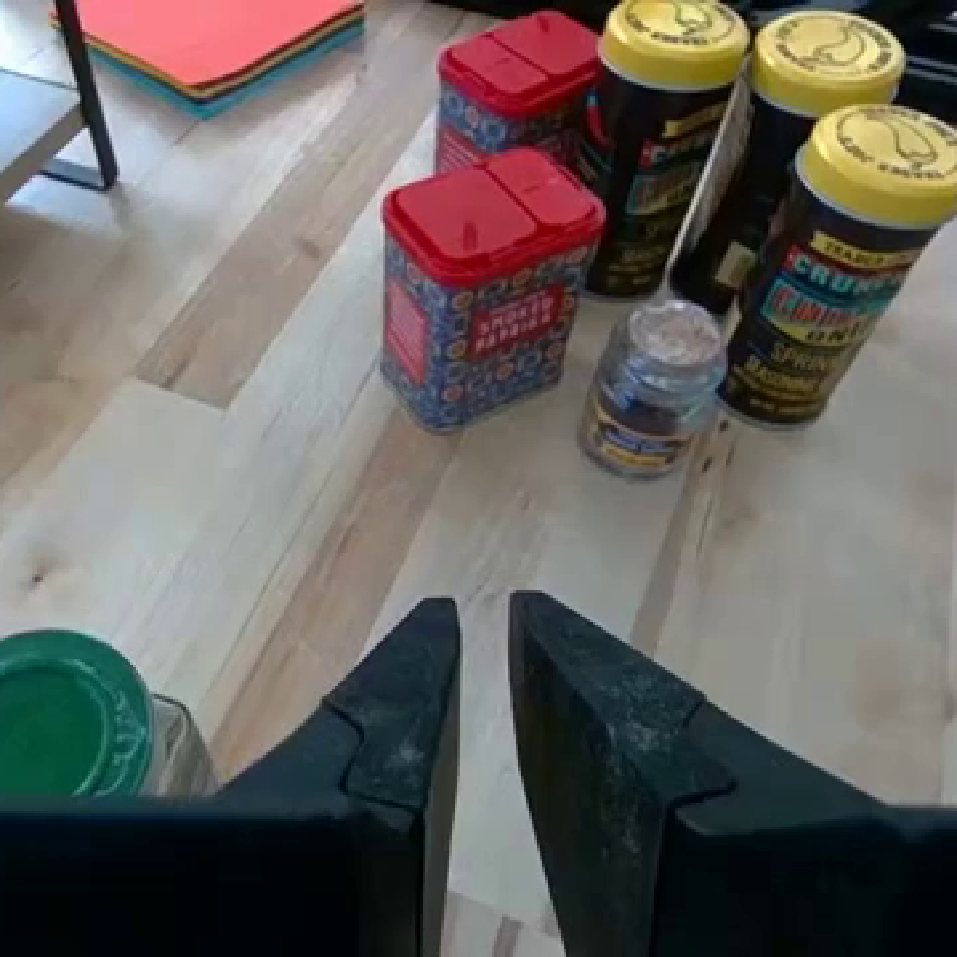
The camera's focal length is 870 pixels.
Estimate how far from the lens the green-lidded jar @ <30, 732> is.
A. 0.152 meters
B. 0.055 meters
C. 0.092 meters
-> A
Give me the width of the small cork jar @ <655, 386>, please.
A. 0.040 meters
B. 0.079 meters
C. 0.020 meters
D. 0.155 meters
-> A
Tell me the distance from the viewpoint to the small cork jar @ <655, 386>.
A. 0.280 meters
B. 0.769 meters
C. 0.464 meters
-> A
